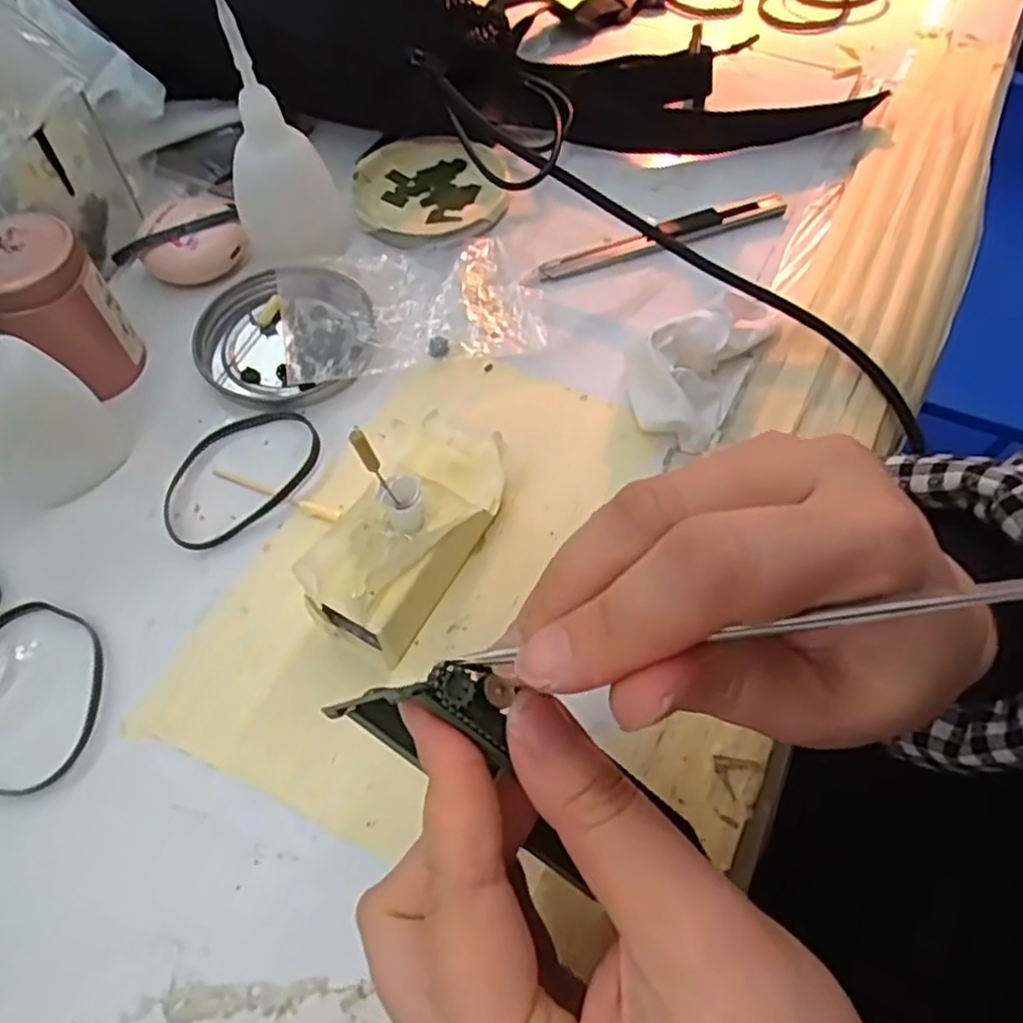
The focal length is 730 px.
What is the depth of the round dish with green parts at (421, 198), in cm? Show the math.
Edges: (351, 193), (508, 194)
Actual size ≈ 8.1 cm
Size in the image = √((508 - 351)² + (194 - 193)²) = 157 px
Depth = focal length × actual size / size in the image = 730 × 8.1 / 157 = 37.7 cm
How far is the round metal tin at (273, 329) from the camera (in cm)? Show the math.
Edges: (191, 337), (375, 337)
Actual size ≈ 8.3 cm
Size in the image = 375 - 191 = 184 px
Depth = focal length × actual size / size in the image = 730 × 8.3 / 184 = 32.9 cm
